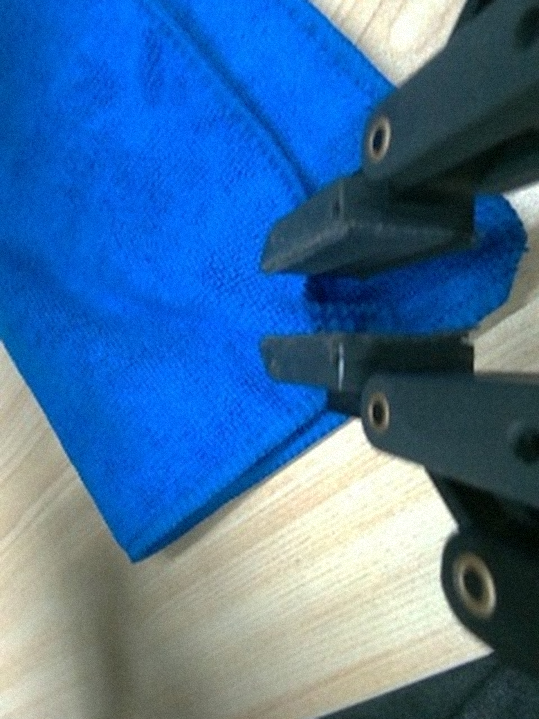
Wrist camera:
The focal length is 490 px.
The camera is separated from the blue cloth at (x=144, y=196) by 15.4 cm.
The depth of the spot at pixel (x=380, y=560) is 13.6 cm.
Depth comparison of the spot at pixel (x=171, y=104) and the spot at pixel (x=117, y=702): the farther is the spot at pixel (x=117, y=702).
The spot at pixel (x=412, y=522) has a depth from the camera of 13.0 cm.
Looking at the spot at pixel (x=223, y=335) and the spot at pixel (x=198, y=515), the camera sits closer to the spot at pixel (x=223, y=335).
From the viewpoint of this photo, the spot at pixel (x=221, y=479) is 14.3 cm away.
